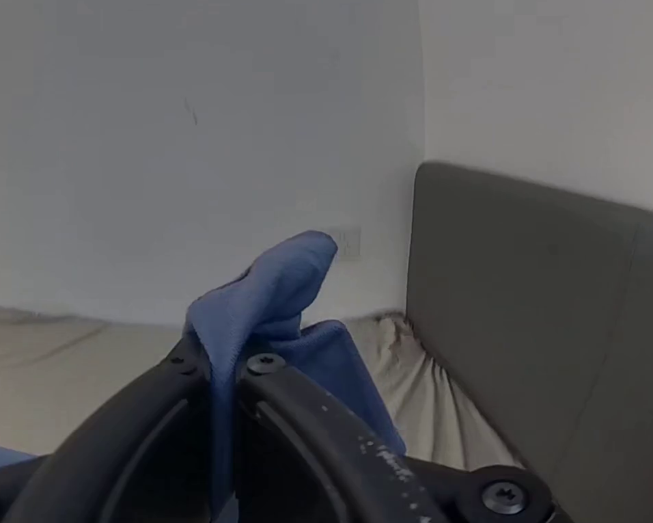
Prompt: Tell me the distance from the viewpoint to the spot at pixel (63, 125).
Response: The camera is separated from the spot at pixel (63, 125) by 87.5 centimetres.

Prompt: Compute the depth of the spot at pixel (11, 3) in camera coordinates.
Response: The depth of the spot at pixel (11, 3) is 69.5 centimetres.

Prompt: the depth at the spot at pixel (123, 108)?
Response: From the viewpoint of this photo, the spot at pixel (123, 108) is 90.5 centimetres away.

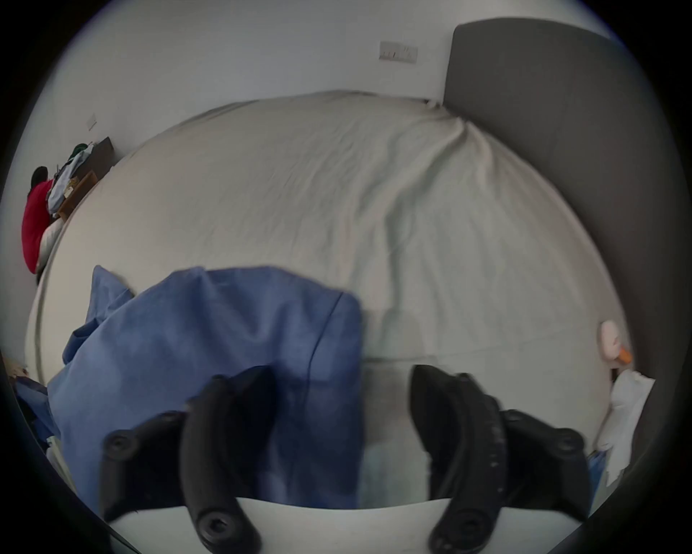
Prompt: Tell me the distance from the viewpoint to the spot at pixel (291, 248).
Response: The camera is separated from the spot at pixel (291, 248) by 14.4 centimetres.

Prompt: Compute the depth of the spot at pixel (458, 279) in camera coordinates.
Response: The depth of the spot at pixel (458, 279) is 13.0 centimetres.

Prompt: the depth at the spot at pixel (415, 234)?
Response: From the viewpoint of this photo, the spot at pixel (415, 234) is 15.1 centimetres away.

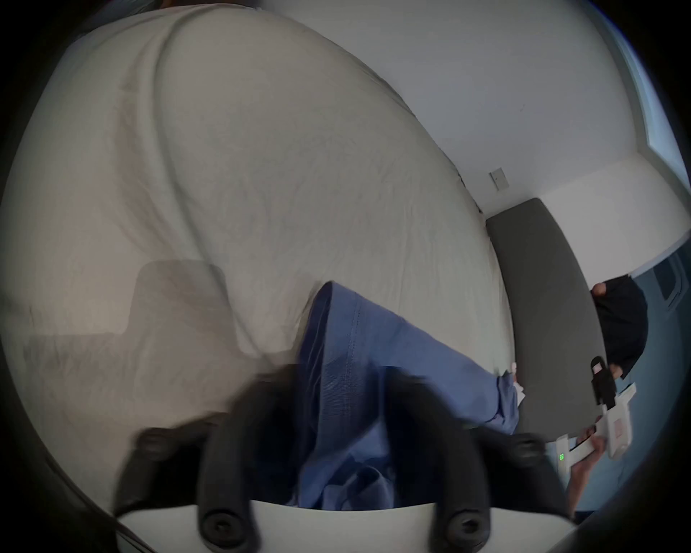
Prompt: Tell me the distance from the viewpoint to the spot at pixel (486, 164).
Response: The camera is separated from the spot at pixel (486, 164) by 100.1 centimetres.

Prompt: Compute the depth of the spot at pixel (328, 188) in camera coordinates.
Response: The depth of the spot at pixel (328, 188) is 18.2 centimetres.

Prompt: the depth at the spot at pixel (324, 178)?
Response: From the viewpoint of this photo, the spot at pixel (324, 178) is 18.3 centimetres away.

